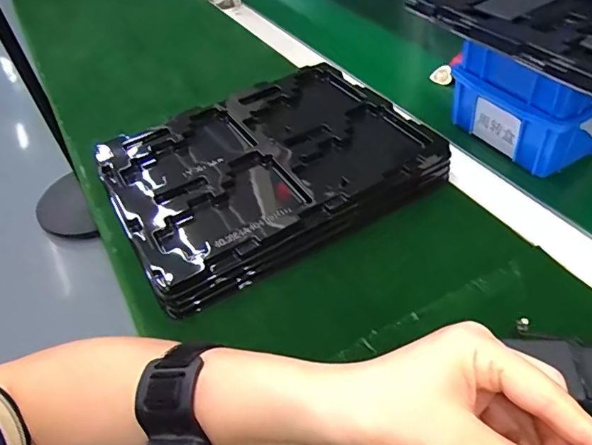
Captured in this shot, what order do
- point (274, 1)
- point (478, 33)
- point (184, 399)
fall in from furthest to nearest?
point (274, 1) > point (478, 33) > point (184, 399)

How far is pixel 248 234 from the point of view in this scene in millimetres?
370

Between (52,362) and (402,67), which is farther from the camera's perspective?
(402,67)

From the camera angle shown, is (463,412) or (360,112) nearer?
(463,412)

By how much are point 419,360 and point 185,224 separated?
24.1 cm

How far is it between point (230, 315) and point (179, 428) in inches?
5.10

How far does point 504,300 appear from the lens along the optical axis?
341mm

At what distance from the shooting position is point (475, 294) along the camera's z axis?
35.0cm

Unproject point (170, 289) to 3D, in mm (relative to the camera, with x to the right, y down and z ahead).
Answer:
(-91, 48, 345)

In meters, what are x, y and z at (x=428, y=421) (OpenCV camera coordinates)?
(0.057, 0.085, 0.204)

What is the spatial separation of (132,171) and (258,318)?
0.622ft

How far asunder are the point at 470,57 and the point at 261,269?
28.6 centimetres

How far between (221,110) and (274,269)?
0.21m

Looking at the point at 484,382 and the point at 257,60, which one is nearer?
the point at 484,382

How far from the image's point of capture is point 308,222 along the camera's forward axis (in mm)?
381

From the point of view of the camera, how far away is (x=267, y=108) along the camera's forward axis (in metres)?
0.50

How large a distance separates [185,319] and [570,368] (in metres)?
0.26

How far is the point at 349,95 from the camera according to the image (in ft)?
1.87

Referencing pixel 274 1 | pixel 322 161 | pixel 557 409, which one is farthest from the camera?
pixel 274 1

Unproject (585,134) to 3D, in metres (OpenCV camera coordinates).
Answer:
(0.261, -0.079, 0.426)

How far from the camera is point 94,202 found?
453 millimetres

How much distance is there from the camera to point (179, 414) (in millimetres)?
250

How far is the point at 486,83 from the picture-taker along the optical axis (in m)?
0.45
